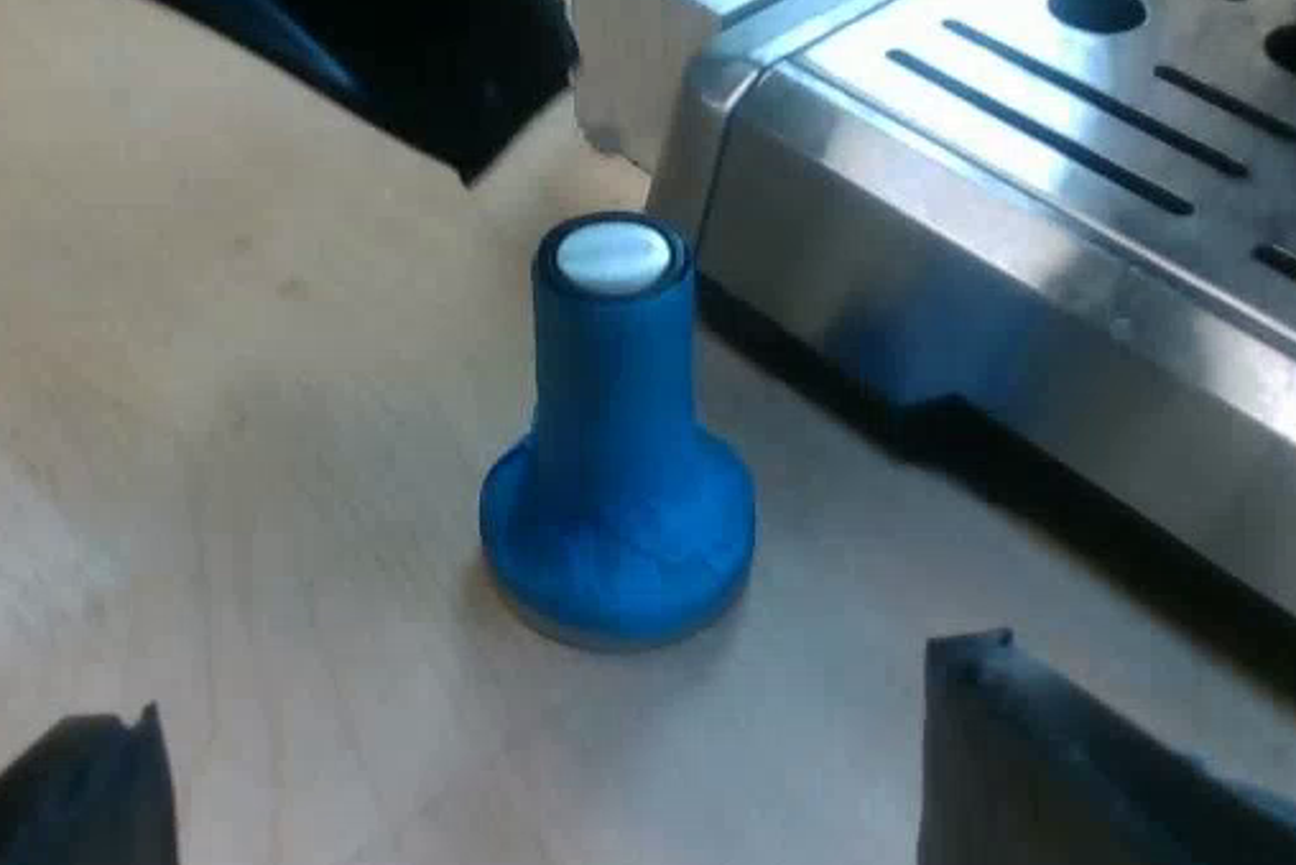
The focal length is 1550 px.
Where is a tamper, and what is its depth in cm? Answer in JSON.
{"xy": [613, 452], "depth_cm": 25.7}
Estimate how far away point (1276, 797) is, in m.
0.236
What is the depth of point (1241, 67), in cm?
28.9
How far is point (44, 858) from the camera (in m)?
0.089
